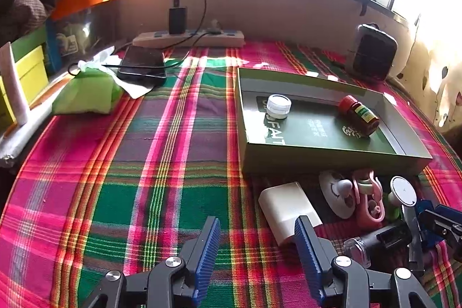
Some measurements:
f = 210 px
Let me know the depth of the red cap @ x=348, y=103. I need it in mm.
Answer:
256
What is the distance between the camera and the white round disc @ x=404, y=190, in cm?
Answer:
15.8
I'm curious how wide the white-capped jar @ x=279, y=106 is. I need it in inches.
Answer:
1.2
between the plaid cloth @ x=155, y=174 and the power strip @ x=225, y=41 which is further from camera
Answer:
power strip
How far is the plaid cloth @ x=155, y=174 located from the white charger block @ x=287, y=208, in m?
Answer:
0.114
